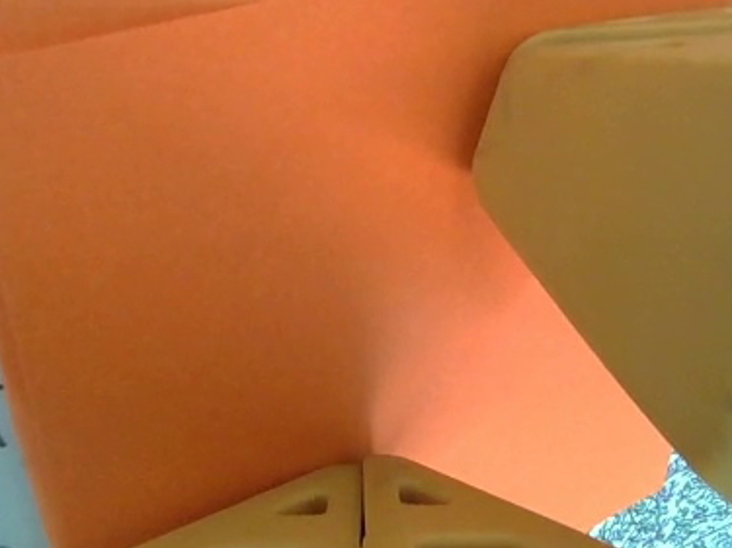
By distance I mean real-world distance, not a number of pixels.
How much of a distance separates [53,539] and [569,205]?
2.26 inches

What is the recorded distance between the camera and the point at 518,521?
76 mm

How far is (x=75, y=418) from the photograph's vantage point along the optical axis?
0.069 metres

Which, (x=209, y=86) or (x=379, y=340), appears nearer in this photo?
(x=209, y=86)

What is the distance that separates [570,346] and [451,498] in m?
0.033

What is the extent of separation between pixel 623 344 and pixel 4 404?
5.3 cm

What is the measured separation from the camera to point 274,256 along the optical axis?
0.235 ft

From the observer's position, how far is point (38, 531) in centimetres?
7.4

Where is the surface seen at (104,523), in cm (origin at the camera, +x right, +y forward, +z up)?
(-2.5, 7.6, -2.4)

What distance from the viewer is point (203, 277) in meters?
0.069

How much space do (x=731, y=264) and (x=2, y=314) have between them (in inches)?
2.19

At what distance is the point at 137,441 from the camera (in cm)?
7.3

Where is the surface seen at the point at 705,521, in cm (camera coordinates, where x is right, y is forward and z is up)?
(7.0, 16.4, -5.1)

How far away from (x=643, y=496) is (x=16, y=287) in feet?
0.380

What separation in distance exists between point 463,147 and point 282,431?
0.035 metres

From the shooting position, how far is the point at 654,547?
0.509ft

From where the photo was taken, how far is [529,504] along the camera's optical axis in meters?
0.119

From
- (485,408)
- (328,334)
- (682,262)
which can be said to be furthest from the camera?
(485,408)

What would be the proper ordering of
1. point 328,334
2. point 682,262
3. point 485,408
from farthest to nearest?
point 485,408
point 328,334
point 682,262

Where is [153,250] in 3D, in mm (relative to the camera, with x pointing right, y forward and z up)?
(-18, 65, 2)

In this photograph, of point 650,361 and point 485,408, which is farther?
point 485,408

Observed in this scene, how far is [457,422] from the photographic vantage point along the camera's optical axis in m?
0.099
